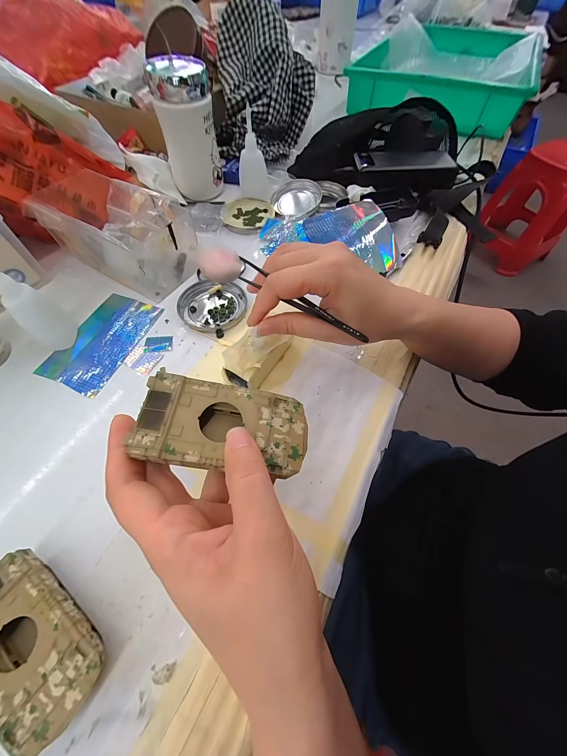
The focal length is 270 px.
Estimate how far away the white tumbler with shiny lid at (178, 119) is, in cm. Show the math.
Edge pixels: (171, 54), (210, 200)
Actual size ≈ 21.7 cm
Size in the image = √((210 − 171)² + (200 − 54)²) = 151 px
Distance from the camera = focal length × actual size ÷ size in the image = 270 × 21.7 ÷ 151 = 38.8 cm
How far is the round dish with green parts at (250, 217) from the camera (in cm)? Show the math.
Edge pixels: (220, 214), (274, 217)
Actual size ≈ 8.3 cm
Size in the image = √((274 − 220)² + (217 − 214)²) = 54 px
Distance from the camera = focal length × actual size ÷ size in the image = 270 × 8.3 ÷ 54 = 41.5 cm
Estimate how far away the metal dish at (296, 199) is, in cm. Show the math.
Edge pixels: (271, 199), (321, 199)
Actual size ≈ 7.8 cm
Size in the image = 321 − 271 = 50 px
Distance from the camera = focal length × actual size ÷ size in the image = 270 × 7.8 ÷ 50 = 42.1 cm
